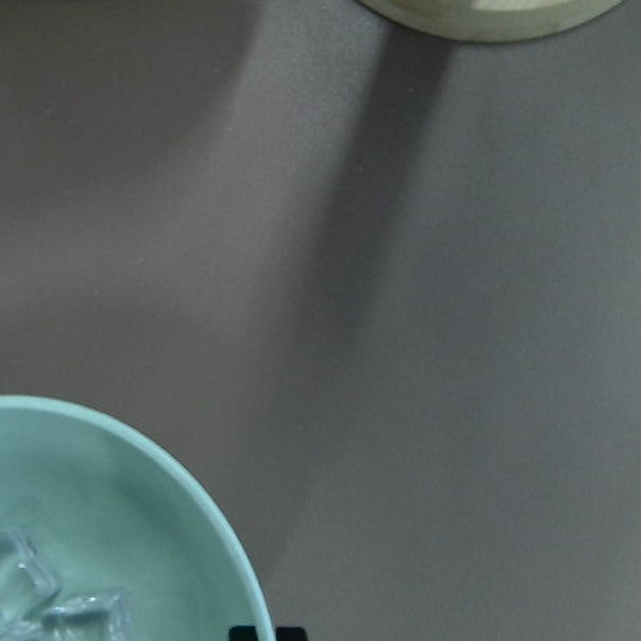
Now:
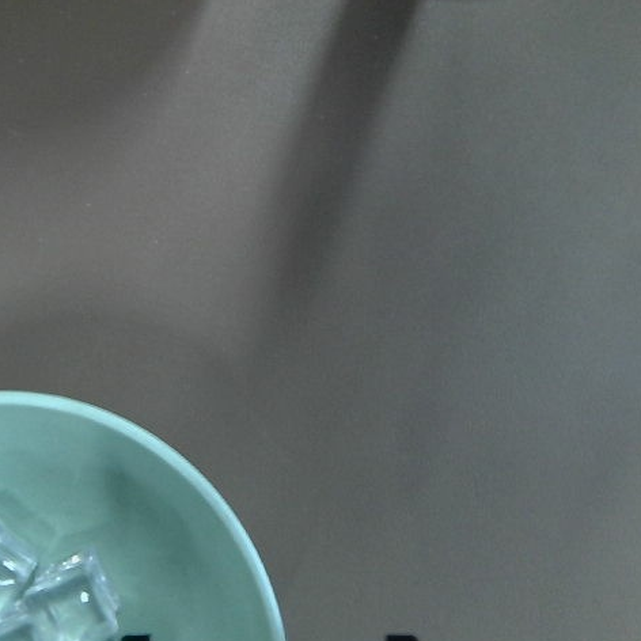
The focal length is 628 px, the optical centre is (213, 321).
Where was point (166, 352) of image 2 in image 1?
[218, 397]
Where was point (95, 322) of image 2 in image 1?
[150, 370]
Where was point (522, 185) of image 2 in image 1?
[554, 229]
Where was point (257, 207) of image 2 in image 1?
[300, 257]
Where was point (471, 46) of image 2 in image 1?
[503, 96]
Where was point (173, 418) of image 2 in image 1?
[226, 460]
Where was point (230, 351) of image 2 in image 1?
[278, 394]
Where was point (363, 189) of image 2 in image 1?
[401, 237]
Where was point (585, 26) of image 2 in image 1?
[614, 72]
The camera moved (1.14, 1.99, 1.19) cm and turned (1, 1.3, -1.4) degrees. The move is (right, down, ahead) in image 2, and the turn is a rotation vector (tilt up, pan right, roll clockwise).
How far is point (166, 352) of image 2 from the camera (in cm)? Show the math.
Same point in image 1: (218, 397)
Lens distortion: small
Without the rotation = (218, 397) rotated by (-1, -1.3, 1.4) degrees = (202, 408)
Shift in y = 408 - 352 = 56 px
Pixels from centre = 408 - 321 = 87 px
Depth = (focal length × move down - pixels from centre × move ahead) / shift = (628 × 1.99 - 87 × 1.19) / 56 = (1249.72 - 103.53) / 56 = 1146.19 / 56 = 20.5 cm
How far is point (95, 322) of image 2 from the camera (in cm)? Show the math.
Same point in image 1: (150, 370)
Lens distortion: small
Without the rotation = (150, 370) rotated by (-1, -1.3, 1.4) degrees = (134, 379)
Shift in y = 379 - 322 = 57 px
Pixels from centre = 379 - 321 = 58 px
Depth = (focal length × move down - pixels from centre × move ahead) / shift = (628 × 1.99 - 58 × 1.19) / 57 = (1249.72 - 69.02) / 57 = 1180.7 / 57 = 20.7 cm
